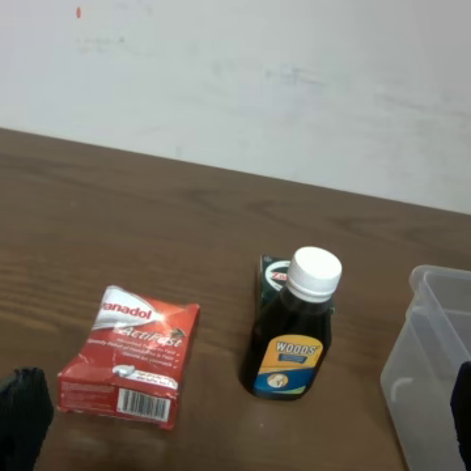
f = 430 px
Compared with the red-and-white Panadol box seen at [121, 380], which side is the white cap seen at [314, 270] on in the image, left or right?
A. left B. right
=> B.
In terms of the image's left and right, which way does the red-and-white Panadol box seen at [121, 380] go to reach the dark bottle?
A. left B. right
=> B.
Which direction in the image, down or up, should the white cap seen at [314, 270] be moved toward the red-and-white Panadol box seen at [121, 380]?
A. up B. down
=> B.
